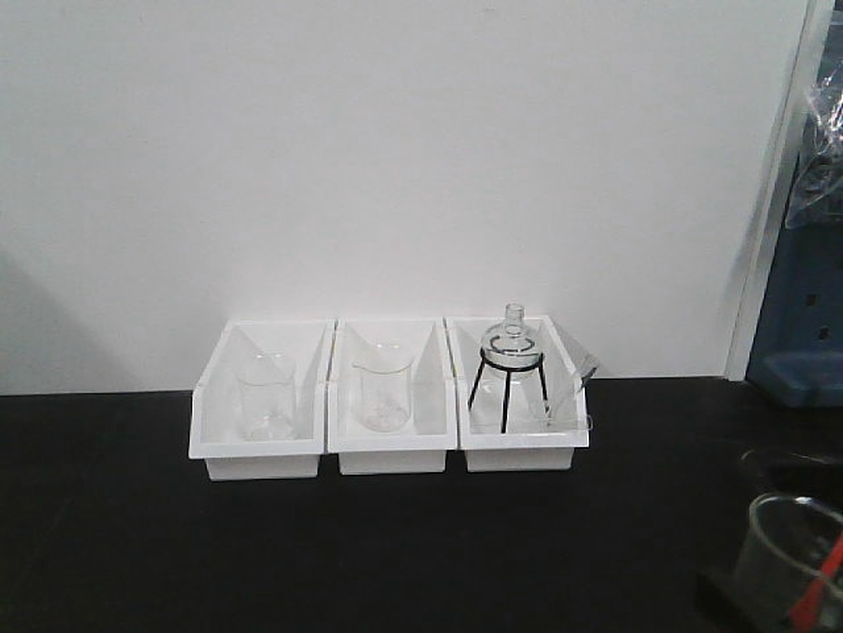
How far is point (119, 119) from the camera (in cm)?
82.2
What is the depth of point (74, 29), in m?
0.774
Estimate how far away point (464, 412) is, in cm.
77.6
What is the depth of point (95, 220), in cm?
87.5
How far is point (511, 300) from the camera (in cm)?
94.8
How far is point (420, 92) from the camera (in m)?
0.824
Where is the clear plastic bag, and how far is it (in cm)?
(809, 205), 81.7 cm
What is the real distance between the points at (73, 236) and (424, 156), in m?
0.487
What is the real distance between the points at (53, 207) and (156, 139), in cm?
16.9
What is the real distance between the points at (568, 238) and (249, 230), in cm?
44.3
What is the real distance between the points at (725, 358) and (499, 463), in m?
0.448
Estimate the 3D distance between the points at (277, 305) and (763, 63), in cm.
72.3
